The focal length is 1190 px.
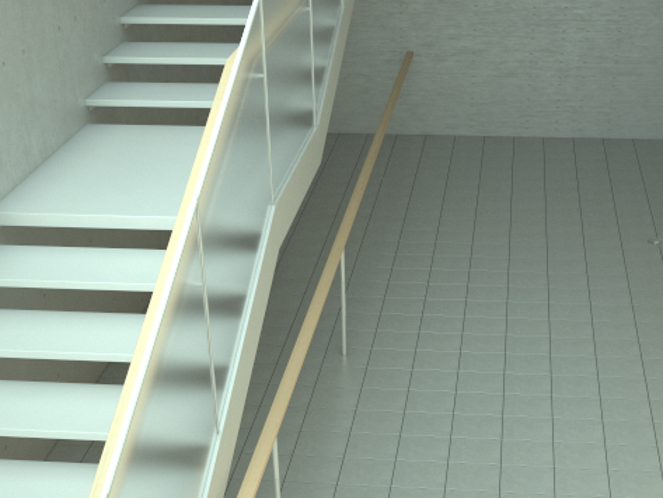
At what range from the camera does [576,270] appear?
10.2 meters

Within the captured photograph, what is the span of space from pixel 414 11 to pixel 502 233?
354cm

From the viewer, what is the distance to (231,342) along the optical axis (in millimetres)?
5563

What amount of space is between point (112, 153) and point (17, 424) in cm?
265

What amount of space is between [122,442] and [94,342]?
2.05 m

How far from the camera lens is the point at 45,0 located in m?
7.76

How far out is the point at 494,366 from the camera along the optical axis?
8494 mm

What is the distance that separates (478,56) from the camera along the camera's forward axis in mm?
13782

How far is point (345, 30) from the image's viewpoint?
30.2 feet

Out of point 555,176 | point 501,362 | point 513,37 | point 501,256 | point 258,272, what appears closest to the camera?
point 258,272

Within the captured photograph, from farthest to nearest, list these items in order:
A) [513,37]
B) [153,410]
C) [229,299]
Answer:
[513,37], [229,299], [153,410]

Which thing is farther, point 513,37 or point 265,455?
point 513,37

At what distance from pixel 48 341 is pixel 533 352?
3.98m

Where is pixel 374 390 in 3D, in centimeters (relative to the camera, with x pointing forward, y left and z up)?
(818, -29, -94)

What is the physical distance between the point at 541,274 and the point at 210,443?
18.1 feet

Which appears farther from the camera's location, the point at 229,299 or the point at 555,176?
the point at 555,176

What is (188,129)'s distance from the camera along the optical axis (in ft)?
27.0

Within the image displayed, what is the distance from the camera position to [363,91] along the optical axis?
1407cm

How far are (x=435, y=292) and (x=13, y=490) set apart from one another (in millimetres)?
5171

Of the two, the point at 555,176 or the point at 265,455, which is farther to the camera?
the point at 555,176

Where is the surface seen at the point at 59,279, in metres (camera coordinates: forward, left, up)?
(6.23, 1.36, -0.16)

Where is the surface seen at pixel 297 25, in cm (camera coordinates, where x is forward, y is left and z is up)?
(729, 18, 118)

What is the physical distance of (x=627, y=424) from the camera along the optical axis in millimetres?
7648
